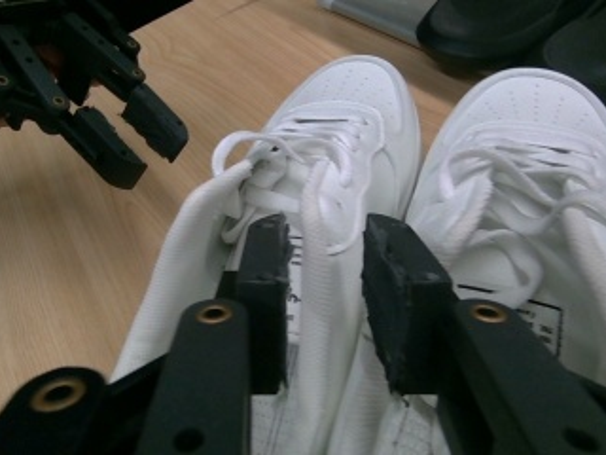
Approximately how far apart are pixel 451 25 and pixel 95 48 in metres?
0.235

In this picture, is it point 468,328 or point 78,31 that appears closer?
point 468,328

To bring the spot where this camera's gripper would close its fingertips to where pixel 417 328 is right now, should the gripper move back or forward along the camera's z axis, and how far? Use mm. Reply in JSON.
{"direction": "back", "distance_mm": 35}

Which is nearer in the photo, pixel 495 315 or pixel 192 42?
pixel 495 315

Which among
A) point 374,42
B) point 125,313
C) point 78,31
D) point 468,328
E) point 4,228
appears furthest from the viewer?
point 374,42

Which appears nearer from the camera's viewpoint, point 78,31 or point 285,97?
point 78,31

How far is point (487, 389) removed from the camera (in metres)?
0.059

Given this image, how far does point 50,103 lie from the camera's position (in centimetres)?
18.2

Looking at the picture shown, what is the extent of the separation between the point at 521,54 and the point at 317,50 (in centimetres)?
17.2

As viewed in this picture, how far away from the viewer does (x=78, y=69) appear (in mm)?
232

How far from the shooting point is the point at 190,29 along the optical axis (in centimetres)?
45.1

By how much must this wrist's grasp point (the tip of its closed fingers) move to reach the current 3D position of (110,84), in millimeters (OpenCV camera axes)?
(-115, -87, 116)

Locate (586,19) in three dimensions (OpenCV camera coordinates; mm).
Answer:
(184, -135, 271)

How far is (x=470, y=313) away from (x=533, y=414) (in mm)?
22

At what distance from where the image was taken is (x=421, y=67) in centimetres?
33.4

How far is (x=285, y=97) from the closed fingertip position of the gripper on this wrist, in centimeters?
25.8

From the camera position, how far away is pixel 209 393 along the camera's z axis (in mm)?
54

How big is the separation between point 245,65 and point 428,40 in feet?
0.559

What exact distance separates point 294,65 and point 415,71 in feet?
0.351

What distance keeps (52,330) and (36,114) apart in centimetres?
13.3

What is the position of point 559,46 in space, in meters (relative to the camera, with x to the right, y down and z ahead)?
(0.161, -0.114, 0.261)

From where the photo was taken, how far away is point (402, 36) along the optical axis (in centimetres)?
35.6

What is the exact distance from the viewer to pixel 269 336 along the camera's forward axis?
79 millimetres

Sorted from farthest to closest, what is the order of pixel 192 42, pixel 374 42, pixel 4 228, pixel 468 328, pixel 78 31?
pixel 192 42, pixel 374 42, pixel 4 228, pixel 78 31, pixel 468 328

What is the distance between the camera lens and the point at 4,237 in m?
0.303

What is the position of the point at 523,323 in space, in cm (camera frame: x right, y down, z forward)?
(3.7, 1.6, 7.0)

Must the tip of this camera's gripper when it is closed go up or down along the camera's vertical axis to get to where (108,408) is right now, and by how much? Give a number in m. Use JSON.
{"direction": "down", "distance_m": 0.020}
